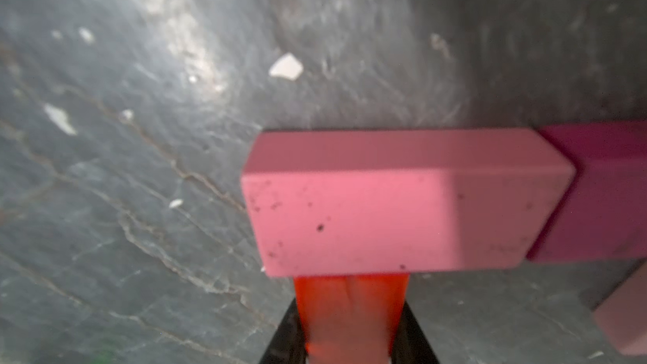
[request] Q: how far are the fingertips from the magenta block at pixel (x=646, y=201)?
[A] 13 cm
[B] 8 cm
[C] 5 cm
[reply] B
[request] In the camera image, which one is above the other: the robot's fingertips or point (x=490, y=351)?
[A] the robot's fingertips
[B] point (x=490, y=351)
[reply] A
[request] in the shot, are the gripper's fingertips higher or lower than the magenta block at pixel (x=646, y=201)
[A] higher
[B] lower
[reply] B
